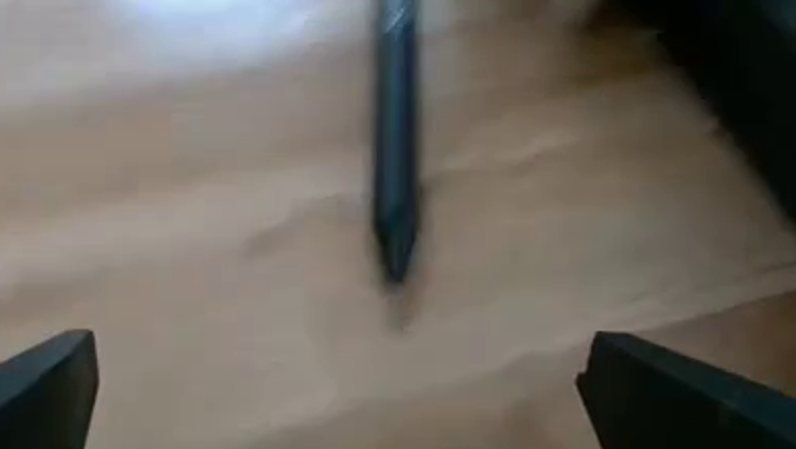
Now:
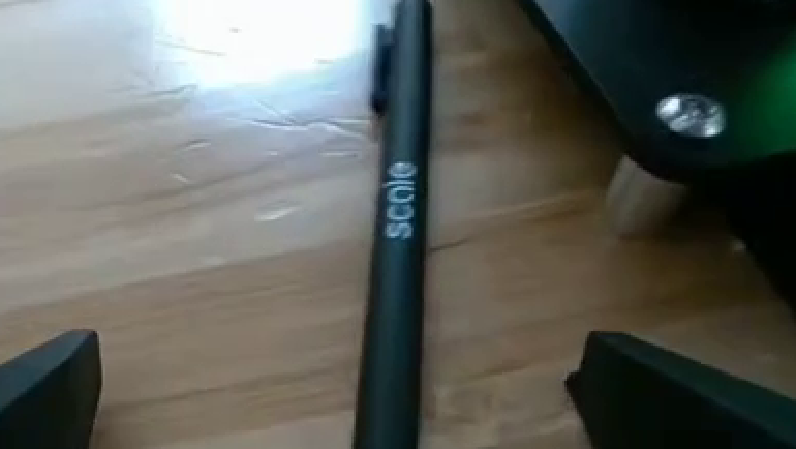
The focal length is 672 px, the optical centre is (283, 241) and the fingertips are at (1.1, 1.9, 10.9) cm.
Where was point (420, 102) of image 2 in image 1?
out of view
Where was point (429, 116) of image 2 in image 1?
out of view
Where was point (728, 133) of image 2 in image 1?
out of view
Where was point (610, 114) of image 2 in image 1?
out of view
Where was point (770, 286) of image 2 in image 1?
[672, 61]
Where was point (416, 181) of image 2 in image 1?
out of view
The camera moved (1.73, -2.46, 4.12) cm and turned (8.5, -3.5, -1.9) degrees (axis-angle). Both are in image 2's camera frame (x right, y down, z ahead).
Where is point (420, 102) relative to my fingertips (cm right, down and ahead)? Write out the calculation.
Same point in image 1: out of view, so can't triangulate
Depth by eye ≈ 14.4 cm
Right of the camera = (x − centre x) × depth / focal length = (420 − 283) × 14.4 / 672 = 2.9 cm
Down from the camera = (y − centre y) × depth / focal length = (102 − 241) × 14.4 / 672 = -3.0 cm
Offset = (right, down, depth) − fingertips = (2.9, -3.0, 14.4) − (1.1, 1.9, 10.9) = (1.8, -4.9, 3.5) cm
If I closed now, would that point be between the fingertips? no
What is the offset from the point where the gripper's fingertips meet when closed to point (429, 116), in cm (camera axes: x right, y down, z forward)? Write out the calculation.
Same point in image 1: out of view, so can't triangulate
Depth by eye ≈ 14.4 cm
Right of the camera = (x − centre x) × depth / focal length = (429 − 283) × 14.4 / 672 = 3.1 cm
Down from the camera = (y − centre y) × depth / focal length = (116 − 241) × 14.4 / 672 = -2.7 cm
Offset = (right, down, depth) − fingertips = (3.1, -2.7, 14.4) − (1.1, 1.9, 10.9) = (2.0, -4.6, 3.5) cm
If I closed now, would that point be between the fingertips? no
